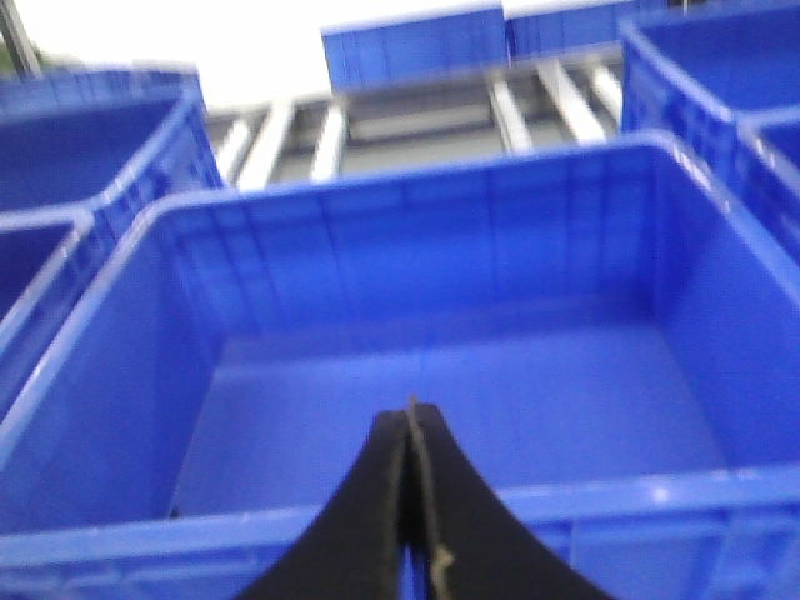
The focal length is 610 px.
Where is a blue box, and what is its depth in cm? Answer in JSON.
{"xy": [370, 56], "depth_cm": 145.7}
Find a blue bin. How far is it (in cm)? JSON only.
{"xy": [593, 311], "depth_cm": 56.1}
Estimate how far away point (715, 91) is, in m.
0.75
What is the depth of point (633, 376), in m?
0.49
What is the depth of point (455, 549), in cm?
7.0
